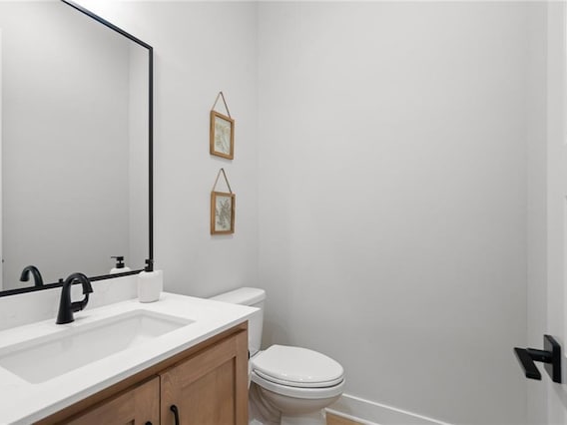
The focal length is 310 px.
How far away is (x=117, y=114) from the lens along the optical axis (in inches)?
50.7

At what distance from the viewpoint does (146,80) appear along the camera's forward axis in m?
1.39

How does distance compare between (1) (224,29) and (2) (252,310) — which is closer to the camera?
(2) (252,310)

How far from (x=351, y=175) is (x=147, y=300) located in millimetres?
1309

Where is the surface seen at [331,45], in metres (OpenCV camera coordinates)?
(0.30, -1.05, 1.98)

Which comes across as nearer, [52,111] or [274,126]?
[52,111]

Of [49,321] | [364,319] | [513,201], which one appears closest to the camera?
[49,321]

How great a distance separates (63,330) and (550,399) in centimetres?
127

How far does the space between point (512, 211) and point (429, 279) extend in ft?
1.71

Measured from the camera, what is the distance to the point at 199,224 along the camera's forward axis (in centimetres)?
169

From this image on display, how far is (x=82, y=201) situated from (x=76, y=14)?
0.68 m

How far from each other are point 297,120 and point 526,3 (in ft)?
4.12

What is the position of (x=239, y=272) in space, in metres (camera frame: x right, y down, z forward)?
(-0.29, 0.39, 2.02)

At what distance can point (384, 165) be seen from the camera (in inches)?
71.9

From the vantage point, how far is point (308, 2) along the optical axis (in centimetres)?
204

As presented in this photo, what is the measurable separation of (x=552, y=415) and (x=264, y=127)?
1.98 metres

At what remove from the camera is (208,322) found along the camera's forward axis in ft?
3.28

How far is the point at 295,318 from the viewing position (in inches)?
82.3

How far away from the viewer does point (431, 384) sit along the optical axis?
1.71 metres

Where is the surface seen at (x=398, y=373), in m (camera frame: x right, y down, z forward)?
(0.65, 0.91, 1.79)

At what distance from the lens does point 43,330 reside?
3.02ft

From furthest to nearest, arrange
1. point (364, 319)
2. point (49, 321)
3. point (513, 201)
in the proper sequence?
point (364, 319), point (513, 201), point (49, 321)

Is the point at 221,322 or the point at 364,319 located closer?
the point at 221,322
